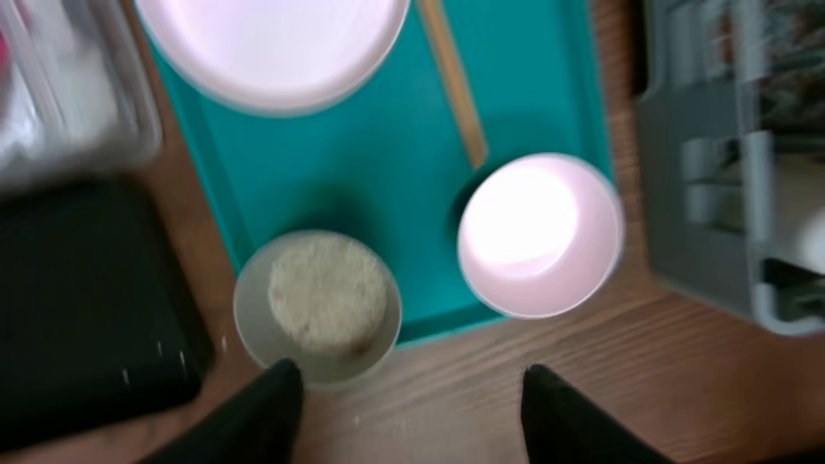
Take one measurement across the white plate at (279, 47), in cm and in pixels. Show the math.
Real size ≈ 14.8 cm
Edge pixels: (166, 58), (384, 58)
Apparent size = 384 - 166 = 218 px
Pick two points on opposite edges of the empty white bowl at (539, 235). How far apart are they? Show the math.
Real size ≈ 12.1 cm
Edge pixels: (541, 154), (541, 317)
Apparent size = 317 - 154 = 163 px
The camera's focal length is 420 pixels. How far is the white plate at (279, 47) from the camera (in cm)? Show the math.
Distance = focal length * real size / apparent size = 420 * 14.8 / 218 = 28.5 cm
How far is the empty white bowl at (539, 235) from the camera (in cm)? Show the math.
Distance = focal length * real size / apparent size = 420 * 12.1 / 163 = 31.2 cm
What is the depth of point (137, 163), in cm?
31.4
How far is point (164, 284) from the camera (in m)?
0.323
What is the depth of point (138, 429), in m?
0.367
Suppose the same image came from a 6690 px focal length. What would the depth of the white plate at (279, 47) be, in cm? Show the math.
Distance = focal length * real size / apparent size = 6690 * 14.8 / 218 = 454.2 cm
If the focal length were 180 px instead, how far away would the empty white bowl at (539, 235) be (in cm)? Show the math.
Distance = focal length * real size / apparent size = 180 * 12.1 / 163 = 13.4 cm
